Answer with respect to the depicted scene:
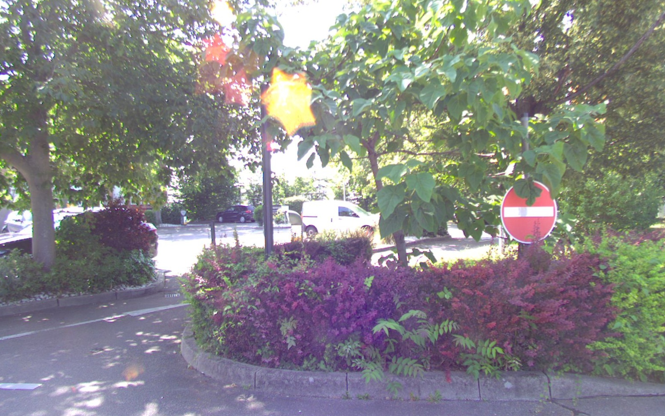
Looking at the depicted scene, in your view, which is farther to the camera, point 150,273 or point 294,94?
point 150,273

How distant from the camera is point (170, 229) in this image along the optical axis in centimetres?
3376

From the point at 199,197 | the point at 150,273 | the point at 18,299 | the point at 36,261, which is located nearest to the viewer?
the point at 18,299

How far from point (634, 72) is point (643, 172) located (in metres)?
1.46

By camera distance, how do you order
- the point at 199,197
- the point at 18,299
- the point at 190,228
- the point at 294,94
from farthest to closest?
the point at 199,197 > the point at 190,228 > the point at 18,299 > the point at 294,94

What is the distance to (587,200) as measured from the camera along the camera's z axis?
44.2ft

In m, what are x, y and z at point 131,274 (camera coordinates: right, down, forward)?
(-4.32, 1.38, 8.97)

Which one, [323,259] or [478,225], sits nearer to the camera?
[478,225]

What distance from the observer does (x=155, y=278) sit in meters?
10.1

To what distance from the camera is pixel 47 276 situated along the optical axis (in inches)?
289

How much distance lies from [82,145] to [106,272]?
2.61 m

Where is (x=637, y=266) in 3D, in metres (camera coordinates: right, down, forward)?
(2.18, 0.41, 3.26)

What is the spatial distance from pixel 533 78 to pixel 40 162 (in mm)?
8460

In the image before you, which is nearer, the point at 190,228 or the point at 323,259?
the point at 323,259

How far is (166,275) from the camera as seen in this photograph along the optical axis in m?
11.3

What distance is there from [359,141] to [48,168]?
7.45 meters

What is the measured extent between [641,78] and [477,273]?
365 cm

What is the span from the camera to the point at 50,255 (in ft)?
26.4

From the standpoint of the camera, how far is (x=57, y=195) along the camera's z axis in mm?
10472

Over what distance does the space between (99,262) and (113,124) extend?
2847mm

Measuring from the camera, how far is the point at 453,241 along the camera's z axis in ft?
60.4

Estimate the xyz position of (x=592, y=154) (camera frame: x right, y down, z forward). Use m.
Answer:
(2.36, -0.47, 4.08)

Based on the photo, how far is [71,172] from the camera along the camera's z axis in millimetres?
10688
